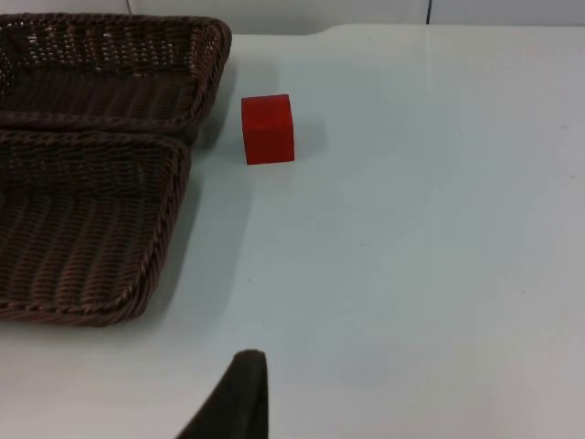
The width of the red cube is 2.0 in.
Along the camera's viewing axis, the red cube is 21.3 in out.
